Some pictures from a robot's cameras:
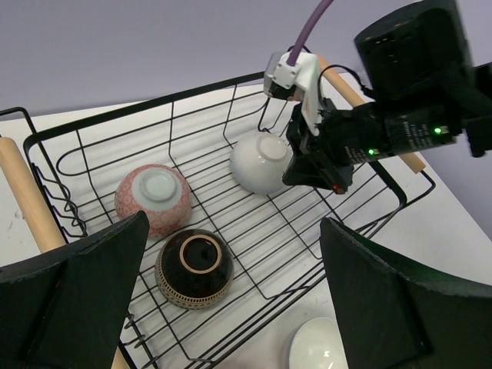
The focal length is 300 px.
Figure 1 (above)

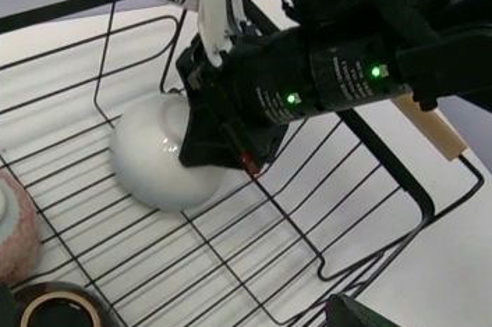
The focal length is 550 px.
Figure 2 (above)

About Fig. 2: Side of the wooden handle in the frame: right.
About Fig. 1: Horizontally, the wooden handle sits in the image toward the left.
